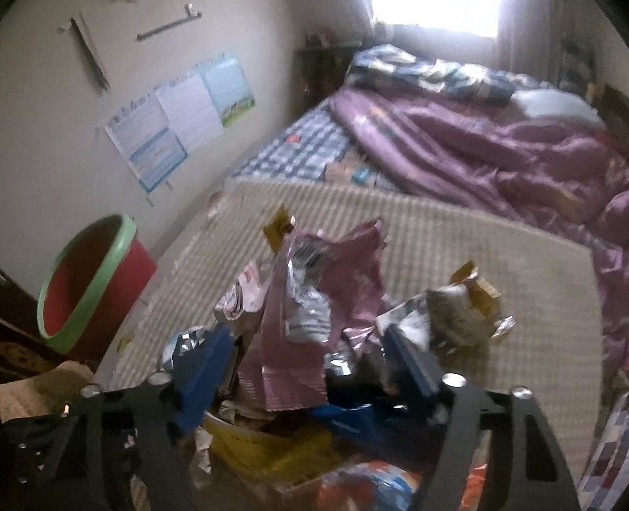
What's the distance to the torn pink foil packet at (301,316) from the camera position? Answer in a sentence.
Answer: Measured from the camera, the torn pink foil packet at (301,316) is 0.135 m away.
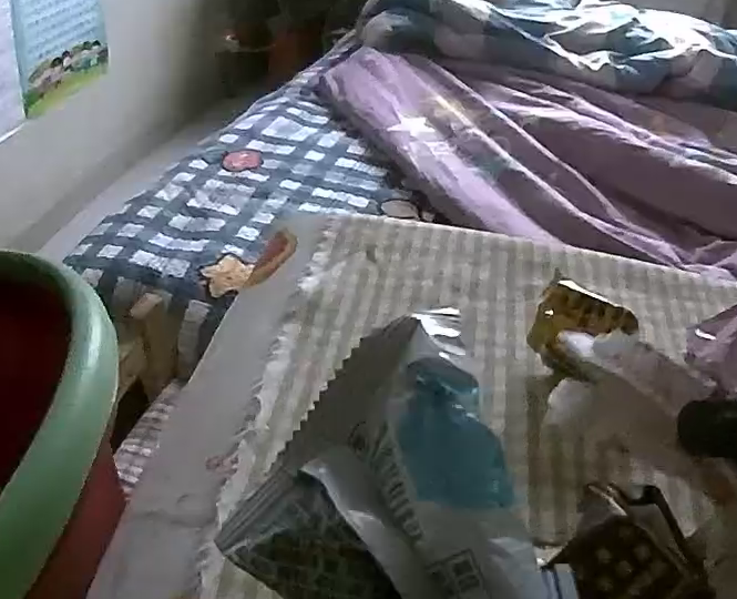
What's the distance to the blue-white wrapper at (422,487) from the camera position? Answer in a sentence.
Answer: Measured from the camera, the blue-white wrapper at (422,487) is 0.109 m away.
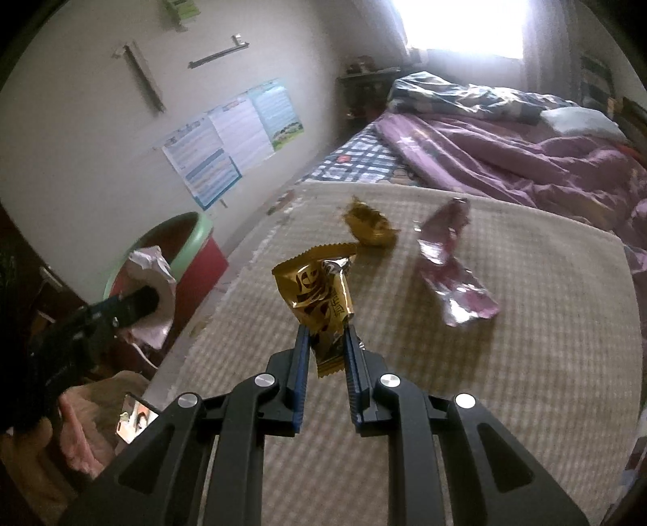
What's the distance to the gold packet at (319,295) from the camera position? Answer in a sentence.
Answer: Measured from the camera, the gold packet at (319,295) is 0.122 m away.
